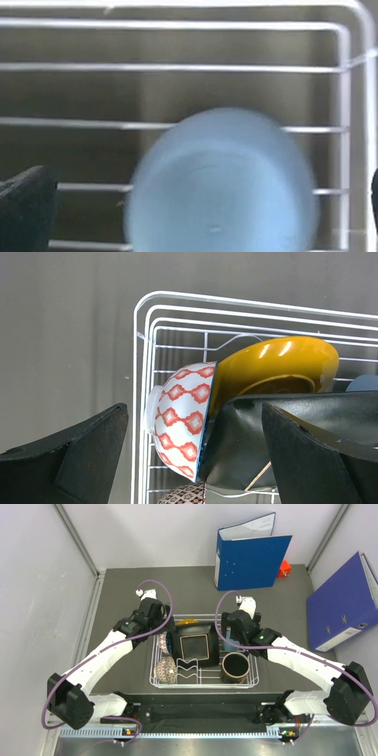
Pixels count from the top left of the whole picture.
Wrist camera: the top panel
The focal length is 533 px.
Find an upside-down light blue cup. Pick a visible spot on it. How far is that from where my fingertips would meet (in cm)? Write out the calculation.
Where the fingertips would meet: pixel (212, 178), depth ~ 14.9 cm
Upside-down light blue cup: pixel (221, 210), depth ~ 15.6 cm
Ahead = object depth - fingertip depth = 15.6 - 14.9 = 0.7 cm
Right of the fingertips ~ 0.2 cm
Down from the fingertips ~ 1.1 cm
Total distance = sqrt(ahead**2 + right**2 + down**2) = sqrt(0.7**2 + 0.2**2 + 1.1**2) = 1.3 cm
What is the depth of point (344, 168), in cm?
27.9
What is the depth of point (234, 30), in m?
0.287
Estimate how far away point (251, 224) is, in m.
0.155
